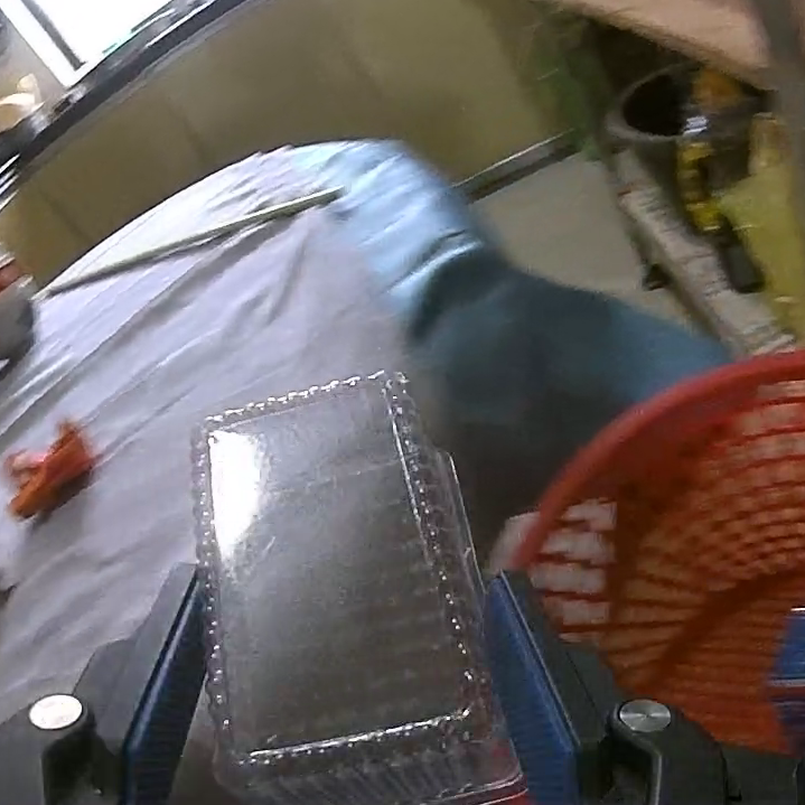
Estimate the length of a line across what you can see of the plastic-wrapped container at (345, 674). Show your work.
Real size ≈ 4.4 cm
Opposite edges: (209, 636), (478, 580)
Apparent size = √((478 - 209)² + (636 - 580)²) = 275 px
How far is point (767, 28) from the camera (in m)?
0.314
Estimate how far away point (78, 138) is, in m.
1.588
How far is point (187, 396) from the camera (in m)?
0.414
